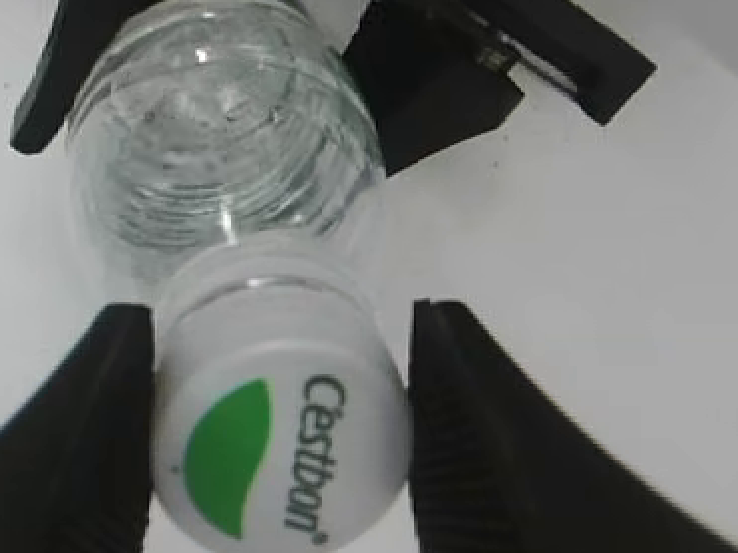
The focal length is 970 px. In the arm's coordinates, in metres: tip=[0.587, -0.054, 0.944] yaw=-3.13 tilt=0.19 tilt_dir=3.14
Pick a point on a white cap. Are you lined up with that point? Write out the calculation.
White cap: pixel (277, 448)
Going straight down, the gripper lands at: (285, 383)
Error right in the image: about -0.003 m
Error up in the image: about -0.003 m
Image right, in the arm's axes = (cos(yaw), sin(yaw)) = (cos(-3.13), sin(-3.13)) = (-1.000, -0.012)
Image up, in the arm's axes = (-sin(yaw), cos(yaw)) = (0.012, -1.000)
Move = error right * image right + error up * image up = -0.003 * (-1.000, -0.012) + (-0.003) * (0.012, -1.000) = (0.003, 0.003) m
Goal = tip + move = (0.587, -0.054) + (0.003, 0.003) = (0.590, -0.051) m
Distance to move = sqrt(0.003^2 + 0.003^2) = 0.004 m
Lined up (within 0.02 m)? 0.004 < 0.02, so yes
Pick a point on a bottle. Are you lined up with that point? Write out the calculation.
Bottle: pixel (221, 136)
Going straight down, the gripper lands at: (285, 383)
Error right in the image: about 0.001 m
Error up in the image: about 0.007 m
Image right, in the arm's axes = (cos(yaw), sin(yaw)) = (cos(-3.13), sin(-3.13)) = (-1.000, -0.012)
Image up, in the arm's axes = (-sin(yaw), cos(yaw)) = (0.012, -1.000)
Move = error right * image right + error up * image up = 0.001 * (-1.000, -0.012) + 0.007 * (0.012, -1.000) = (-0.001, -0.007) m
Goal = tip + move = (0.587, -0.054) + (-0.001, -0.007) = (0.586, -0.061) m
Distance to move = sqrt((-0.001)^2 + (-0.007)^2) = 0.007 m
Lined up (within 0.02 m)? 0.007 < 0.02, so yes
